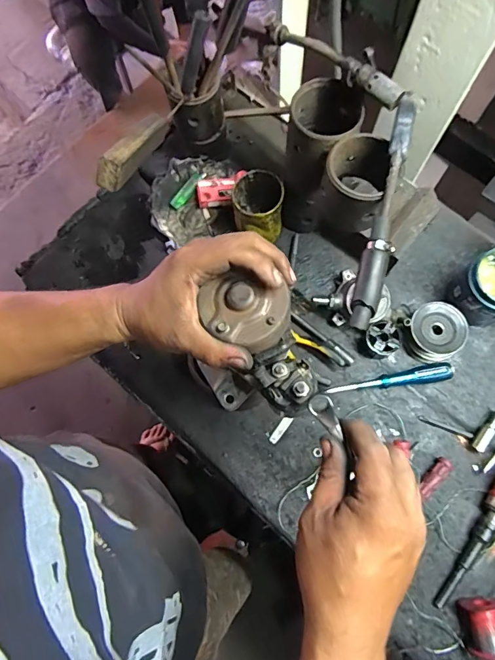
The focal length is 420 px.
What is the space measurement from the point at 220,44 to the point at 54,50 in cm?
182.4

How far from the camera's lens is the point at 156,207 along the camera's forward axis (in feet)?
2.411

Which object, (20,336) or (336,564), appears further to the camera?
(20,336)

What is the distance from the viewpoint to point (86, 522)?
1.055 ft

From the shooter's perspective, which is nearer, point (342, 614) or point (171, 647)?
point (342, 614)

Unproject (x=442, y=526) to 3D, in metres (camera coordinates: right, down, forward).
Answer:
(0.273, 0.275, 0.593)

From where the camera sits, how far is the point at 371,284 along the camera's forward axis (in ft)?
1.456

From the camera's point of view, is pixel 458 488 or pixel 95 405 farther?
pixel 95 405

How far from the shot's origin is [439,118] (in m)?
0.750

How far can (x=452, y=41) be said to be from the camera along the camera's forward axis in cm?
64.2

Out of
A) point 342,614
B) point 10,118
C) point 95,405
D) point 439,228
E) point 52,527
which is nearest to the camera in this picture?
point 342,614

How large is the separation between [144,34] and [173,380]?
5.443 ft

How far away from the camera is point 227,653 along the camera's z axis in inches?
44.37

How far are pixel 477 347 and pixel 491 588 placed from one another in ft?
1.096

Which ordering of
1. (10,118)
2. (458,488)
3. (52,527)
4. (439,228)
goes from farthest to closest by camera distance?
1. (10,118)
2. (439,228)
3. (458,488)
4. (52,527)

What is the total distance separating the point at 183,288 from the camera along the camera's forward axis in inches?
13.52

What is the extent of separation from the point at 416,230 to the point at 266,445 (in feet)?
1.286

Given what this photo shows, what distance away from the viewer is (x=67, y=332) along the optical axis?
0.380 m

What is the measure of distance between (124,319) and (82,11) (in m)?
1.809

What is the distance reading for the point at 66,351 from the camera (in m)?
0.397

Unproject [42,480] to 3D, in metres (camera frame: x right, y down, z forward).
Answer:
(-0.149, 0.110, 0.308)

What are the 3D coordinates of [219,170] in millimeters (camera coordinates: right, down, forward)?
(-49, -279, 740)
